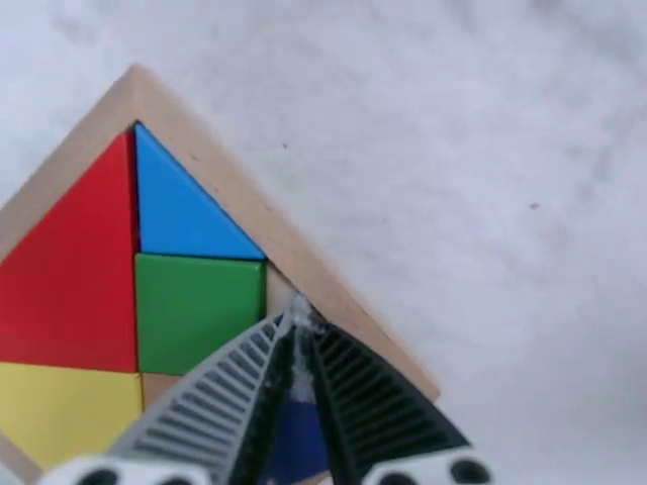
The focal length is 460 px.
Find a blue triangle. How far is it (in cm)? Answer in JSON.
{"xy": [183, 216], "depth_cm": 12.0}
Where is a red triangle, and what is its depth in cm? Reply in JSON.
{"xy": [71, 274], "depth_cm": 12.7}
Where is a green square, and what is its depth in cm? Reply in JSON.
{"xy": [197, 314], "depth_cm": 12.5}
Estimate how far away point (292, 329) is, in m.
0.122
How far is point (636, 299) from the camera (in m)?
0.123
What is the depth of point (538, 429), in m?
0.133
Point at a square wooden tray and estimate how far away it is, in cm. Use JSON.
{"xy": [203, 161], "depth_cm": 11.8}
